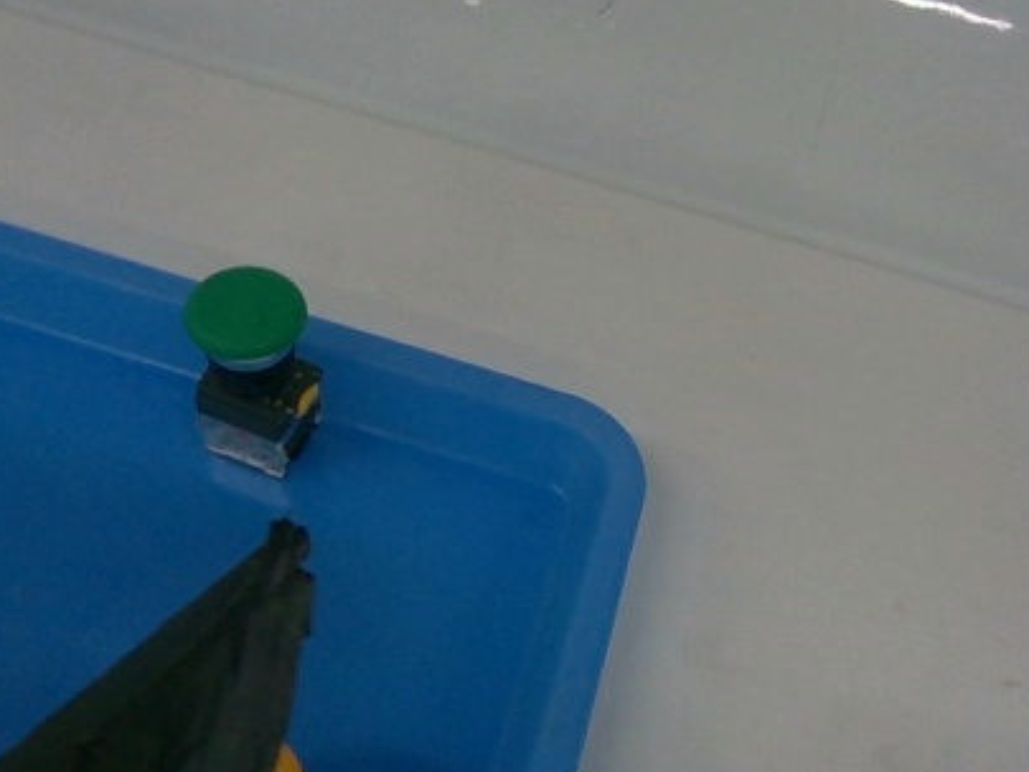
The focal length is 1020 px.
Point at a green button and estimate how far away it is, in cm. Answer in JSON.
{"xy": [247, 321], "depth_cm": 31.8}
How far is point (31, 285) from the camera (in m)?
0.384
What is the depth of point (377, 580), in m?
0.348
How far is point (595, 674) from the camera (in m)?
0.312
